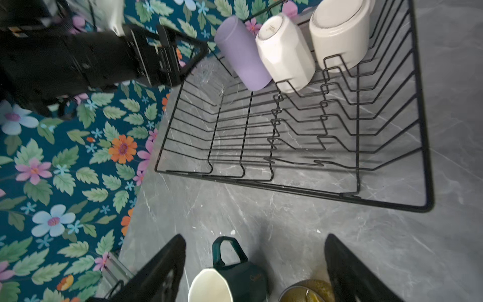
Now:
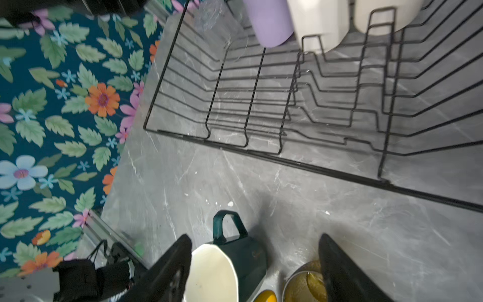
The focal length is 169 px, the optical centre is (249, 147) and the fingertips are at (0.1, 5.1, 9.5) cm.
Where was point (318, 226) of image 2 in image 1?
[312, 245]
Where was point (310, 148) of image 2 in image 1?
[297, 172]
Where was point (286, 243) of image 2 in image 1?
[284, 266]
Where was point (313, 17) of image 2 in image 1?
[281, 67]
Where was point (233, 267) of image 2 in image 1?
[229, 289]
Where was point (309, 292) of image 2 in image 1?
out of view
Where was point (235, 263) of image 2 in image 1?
[232, 285]
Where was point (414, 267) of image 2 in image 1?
[403, 278]
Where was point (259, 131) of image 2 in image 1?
[253, 162]
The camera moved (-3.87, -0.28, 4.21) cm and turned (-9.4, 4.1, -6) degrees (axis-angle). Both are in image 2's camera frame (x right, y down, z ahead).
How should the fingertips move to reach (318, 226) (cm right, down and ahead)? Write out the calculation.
In image 1: (312, 245)
Lens distortion: small
With the camera's turn undone = (312, 245) rotated by (9.4, -4.1, 6) degrees = (286, 214)
Parallax in x = 286 − 318 = -32 px
Pixels from centre = 286 − 249 = 37 px
Depth = (focal length × move right − pixels from centre × move ahead) / parallax = (169 × (-3.87) − 37 × 4.21) / (-32) = (-654.03 − 155.77) / (-32) = -809.8 / (-32) = 25.3 cm
Right of the camera ≈ 10.4 cm
Down from the camera ≈ 11.1 cm
From the fingertips = (right, down, depth) − fingertips = (10.4, 11.1, 25.3) − (0.1, 5.1, 9.5) = (10.3, 6.0, 15.8) cm
Is that point where the fingertips would close? no
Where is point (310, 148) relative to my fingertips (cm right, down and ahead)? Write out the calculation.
In image 1: (297, 172)
Lens distortion: small
With the camera's turn undone = (297, 172) rotated by (9.4, -4.1, 6) degrees = (282, 148)
Parallax in x = 282 − 310 = -28 px
Pixels from centre = 282 − 249 = 33 px
Depth = (focal length × move right − pixels from centre × move ahead) / parallax = (169 × (-3.87) − 33 × 4.21) / (-28) = (-654.03 − 138.93) / (-28) = -792.96 / (-28) = 28.3 cm
Right of the camera = (x − centre x) × depth / focal length = (310 − 249) × 28.3 / 169 = 10.2 cm
Down from the camera = (y − centre y) × depth / focal length = (148 − 147) × 28.3 / 169 = 0.2 cm
From the fingertips = (right, down, depth) − fingertips = (10.2, 0.2, 28.3) − (0.1, 5.1, 9.5) = (10.1, -4.9, 18.8) cm
Is that point where the fingertips would close? no
